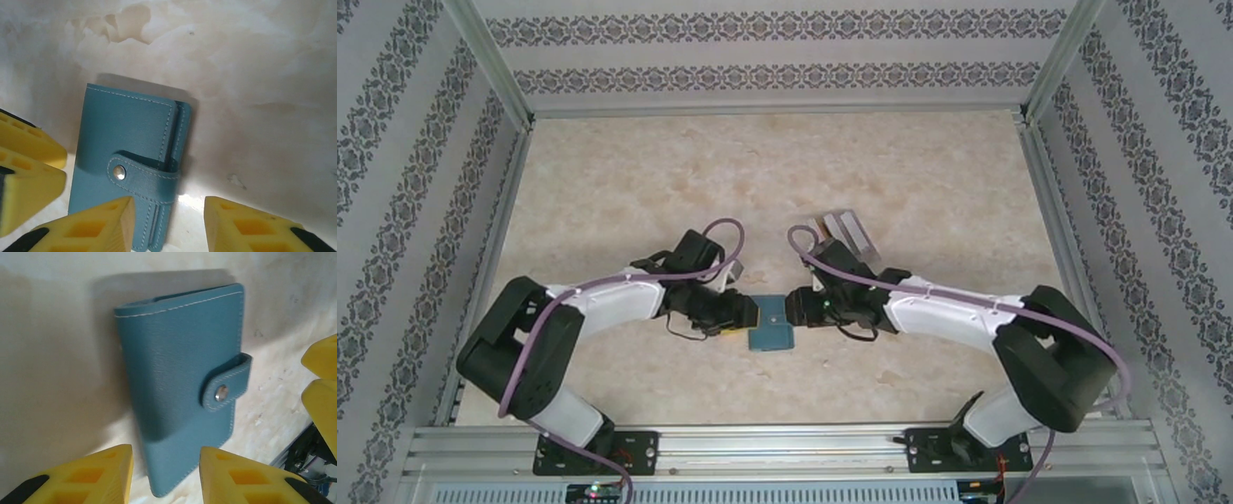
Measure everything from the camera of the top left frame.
**Question:** How far back from the lens is the card holder located at (126, 157)?
**Answer:** Roughly 13.2 cm.

**Question:** How far back from the lens is the spot at pixel (98, 201)?
**Answer:** Roughly 14.6 cm.

**Question:** How far back from the lens is the spot at pixel (250, 224)?
**Answer:** Roughly 7.1 cm.

**Question:** How far back from the lens is the spot at pixel (280, 49)?
**Answer:** Roughly 10.9 cm.

**Question:** How far back from the lens is the spot at pixel (108, 229)?
**Answer:** Roughly 6.4 cm.

